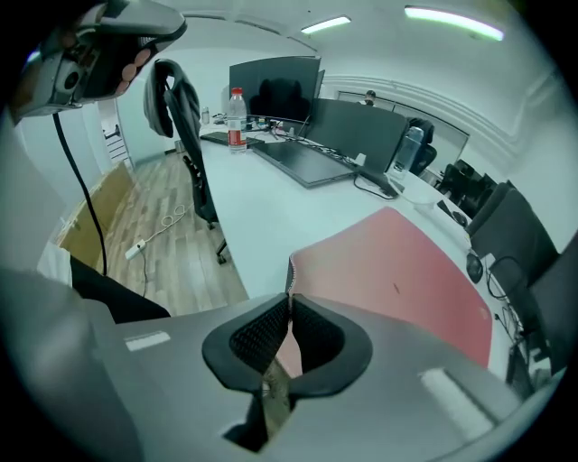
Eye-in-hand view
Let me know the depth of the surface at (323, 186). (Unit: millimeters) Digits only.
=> 337
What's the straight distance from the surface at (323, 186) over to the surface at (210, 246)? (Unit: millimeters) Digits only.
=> 1018
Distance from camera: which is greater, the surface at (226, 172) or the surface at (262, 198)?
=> surface at (226, 172)
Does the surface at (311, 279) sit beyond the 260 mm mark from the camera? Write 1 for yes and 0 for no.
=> 0
